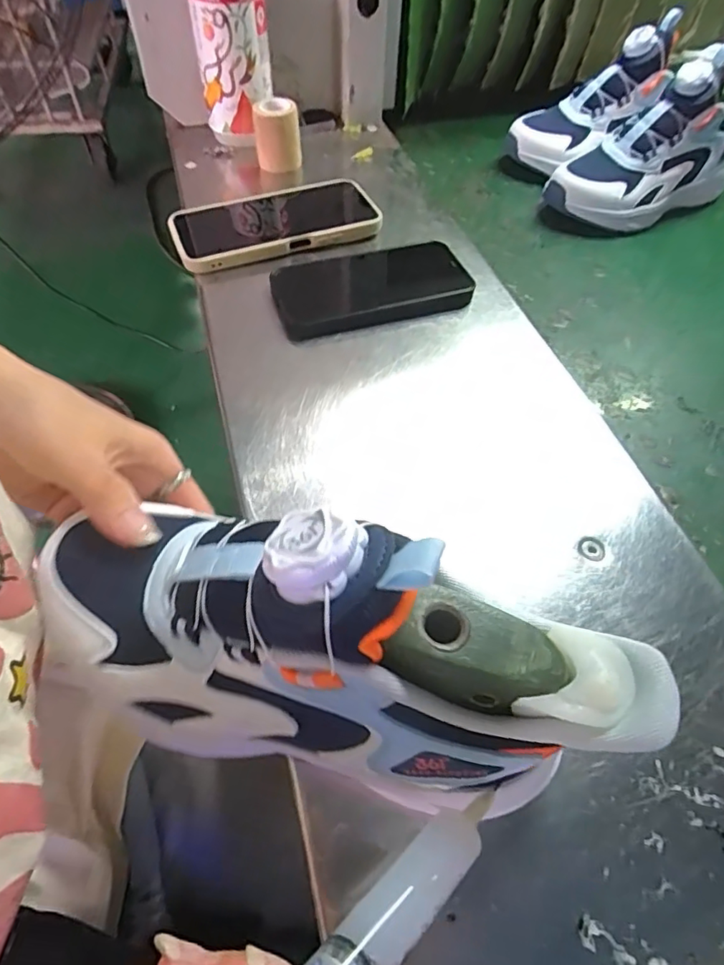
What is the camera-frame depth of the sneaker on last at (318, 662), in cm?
18.2
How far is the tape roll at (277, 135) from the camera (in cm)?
52.4
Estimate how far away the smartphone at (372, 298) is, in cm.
41.7
